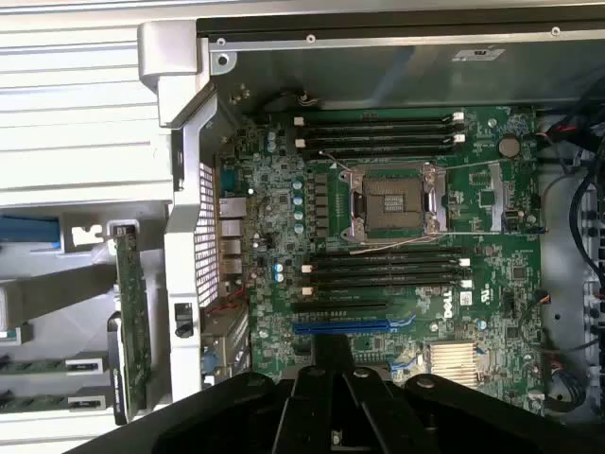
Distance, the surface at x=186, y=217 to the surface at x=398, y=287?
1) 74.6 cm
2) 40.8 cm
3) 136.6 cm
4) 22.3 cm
4)
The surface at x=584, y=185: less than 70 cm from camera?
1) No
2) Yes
2)
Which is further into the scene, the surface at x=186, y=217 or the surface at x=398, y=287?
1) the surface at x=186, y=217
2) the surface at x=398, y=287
2)
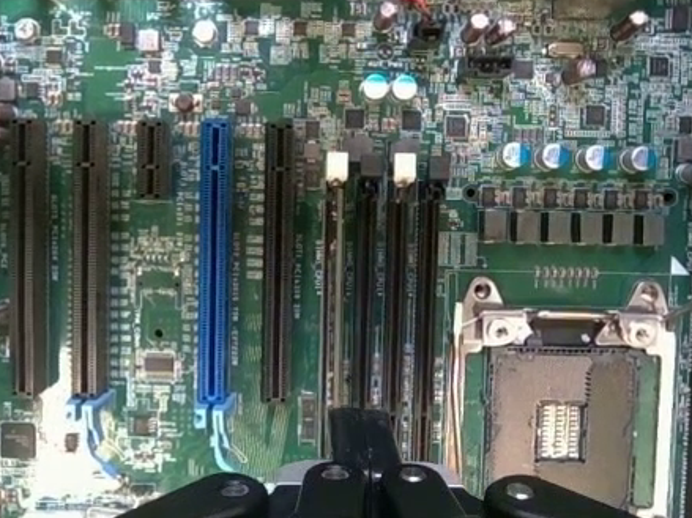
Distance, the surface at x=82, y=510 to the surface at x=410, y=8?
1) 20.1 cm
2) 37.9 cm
1)
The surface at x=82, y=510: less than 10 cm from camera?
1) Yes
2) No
2)
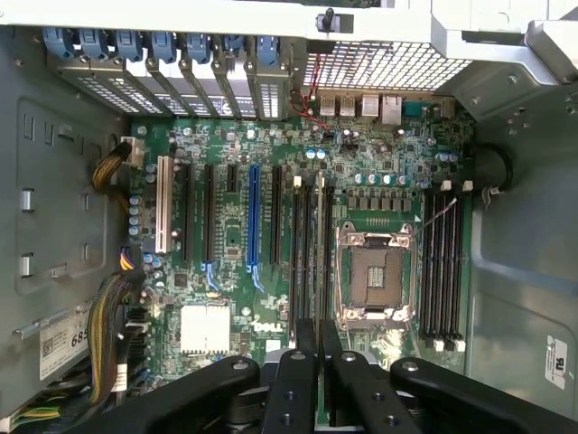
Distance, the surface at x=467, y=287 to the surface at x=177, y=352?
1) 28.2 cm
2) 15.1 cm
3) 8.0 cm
1)
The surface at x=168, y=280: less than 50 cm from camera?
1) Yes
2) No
1)
